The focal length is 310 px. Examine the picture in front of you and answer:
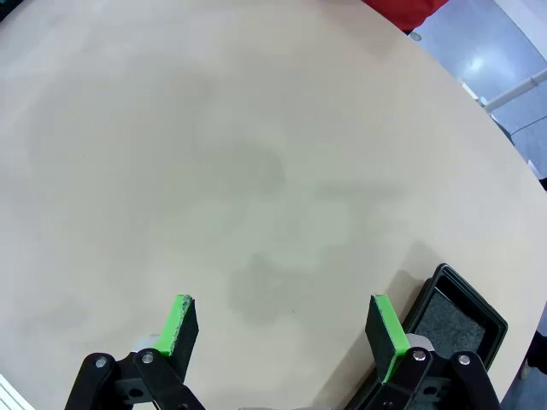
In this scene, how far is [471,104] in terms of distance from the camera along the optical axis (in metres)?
0.330

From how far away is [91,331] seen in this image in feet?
0.722

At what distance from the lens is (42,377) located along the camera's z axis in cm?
20.1

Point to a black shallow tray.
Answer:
[459,318]

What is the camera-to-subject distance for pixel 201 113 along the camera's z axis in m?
0.265

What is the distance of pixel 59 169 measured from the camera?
0.234m

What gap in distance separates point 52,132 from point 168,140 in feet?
0.409

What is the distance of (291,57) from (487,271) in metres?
0.327

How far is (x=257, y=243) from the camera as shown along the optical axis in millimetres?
257

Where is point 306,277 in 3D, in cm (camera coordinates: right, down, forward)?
(2.7, 5.6, 26.0)

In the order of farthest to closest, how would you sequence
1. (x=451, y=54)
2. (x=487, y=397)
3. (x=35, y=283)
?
(x=451, y=54) → (x=35, y=283) → (x=487, y=397)

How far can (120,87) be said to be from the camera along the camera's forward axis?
25.5 cm

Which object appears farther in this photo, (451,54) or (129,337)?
(451,54)

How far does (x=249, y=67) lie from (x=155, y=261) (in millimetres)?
201

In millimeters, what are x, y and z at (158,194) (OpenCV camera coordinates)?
(-99, -15, 249)

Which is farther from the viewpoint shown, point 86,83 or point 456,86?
point 456,86

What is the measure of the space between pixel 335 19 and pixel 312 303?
12.35 inches

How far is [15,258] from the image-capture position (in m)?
0.214
